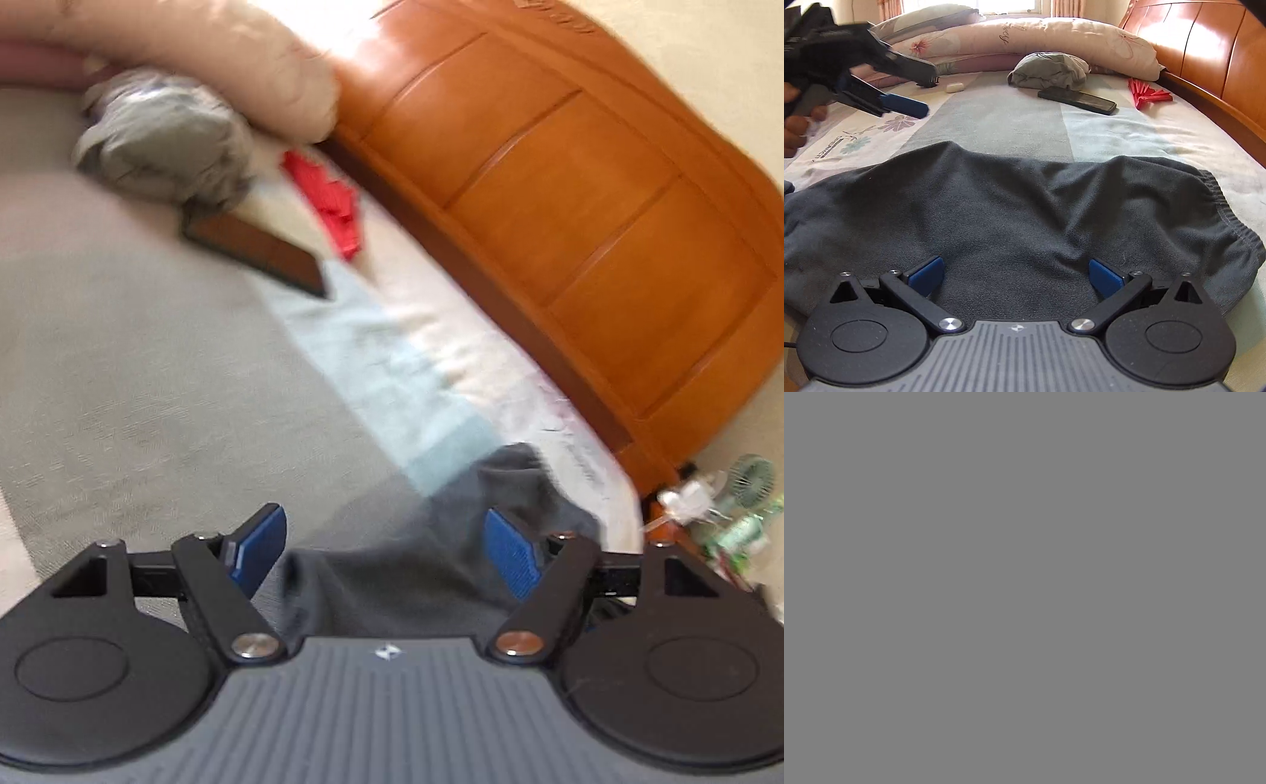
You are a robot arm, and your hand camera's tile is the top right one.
The 3D distance between the bundled grey garment near x=1049, y=72 and the black phone near x=1078, y=101 comes to 12.7 cm.
The dark grey garment near x=1010, y=205 lies at a distance from the red folded fan near x=1149, y=95 of about 52.0 cm.
Of the black phone near x=1078, y=101 and the small white case near x=955, y=87, the more remote from the camera is the small white case.
From the viewpoint of this photo, the bundled grey garment near x=1049, y=72 is 45.4 cm away.
